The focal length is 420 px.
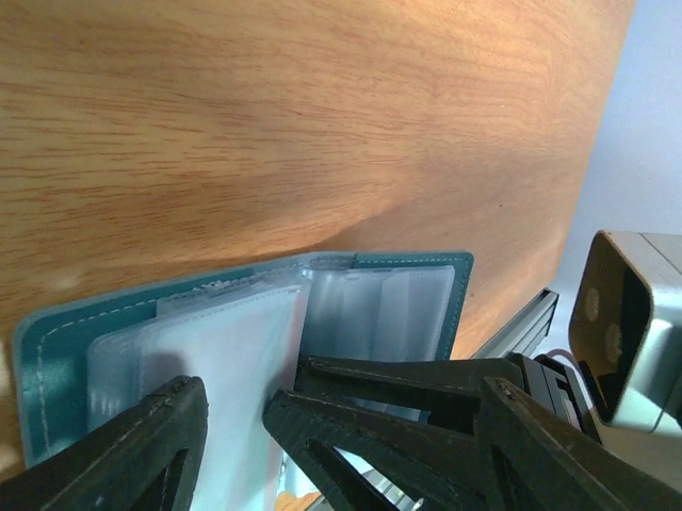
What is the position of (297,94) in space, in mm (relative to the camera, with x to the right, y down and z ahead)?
(-11, -45, 119)

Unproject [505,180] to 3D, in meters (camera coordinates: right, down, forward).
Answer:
(0.115, -0.049, 0.284)

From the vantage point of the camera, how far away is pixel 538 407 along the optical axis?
0.249 ft

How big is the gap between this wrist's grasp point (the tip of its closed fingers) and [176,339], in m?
0.04

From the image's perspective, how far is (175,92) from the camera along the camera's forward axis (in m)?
0.09

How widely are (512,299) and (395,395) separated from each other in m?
0.30

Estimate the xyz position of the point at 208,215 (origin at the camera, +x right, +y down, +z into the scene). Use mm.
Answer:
(-33, -9, 107)

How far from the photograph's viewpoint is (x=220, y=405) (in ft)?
0.39

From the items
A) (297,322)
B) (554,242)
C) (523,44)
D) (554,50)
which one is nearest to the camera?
(297,322)

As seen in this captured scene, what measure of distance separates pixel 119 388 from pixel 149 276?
0.03 meters

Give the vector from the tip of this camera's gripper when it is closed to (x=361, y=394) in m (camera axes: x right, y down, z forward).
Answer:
(0.008, 0.015, 0.048)

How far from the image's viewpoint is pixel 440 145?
0.20 meters

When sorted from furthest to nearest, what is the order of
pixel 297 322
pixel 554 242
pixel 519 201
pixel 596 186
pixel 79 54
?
pixel 596 186
pixel 554 242
pixel 519 201
pixel 297 322
pixel 79 54

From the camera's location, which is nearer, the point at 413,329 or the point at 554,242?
the point at 413,329

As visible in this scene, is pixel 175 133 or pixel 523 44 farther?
pixel 523 44

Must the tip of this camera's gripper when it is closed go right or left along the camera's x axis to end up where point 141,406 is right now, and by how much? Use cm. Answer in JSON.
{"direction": "left", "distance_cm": 3.6}

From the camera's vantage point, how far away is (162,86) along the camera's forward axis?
8.9 cm

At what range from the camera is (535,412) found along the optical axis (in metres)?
0.07

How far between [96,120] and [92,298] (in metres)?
0.04

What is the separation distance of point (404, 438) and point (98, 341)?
0.270ft

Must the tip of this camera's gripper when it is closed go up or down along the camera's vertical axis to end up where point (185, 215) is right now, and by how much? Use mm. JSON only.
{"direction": "up", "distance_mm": 43}

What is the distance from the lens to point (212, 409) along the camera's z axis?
0.12m

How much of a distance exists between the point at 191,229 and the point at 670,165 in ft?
1.99

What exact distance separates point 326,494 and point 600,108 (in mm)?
528

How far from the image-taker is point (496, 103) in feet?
0.77

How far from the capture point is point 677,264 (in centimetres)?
10.3

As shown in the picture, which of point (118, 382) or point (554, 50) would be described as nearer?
point (118, 382)
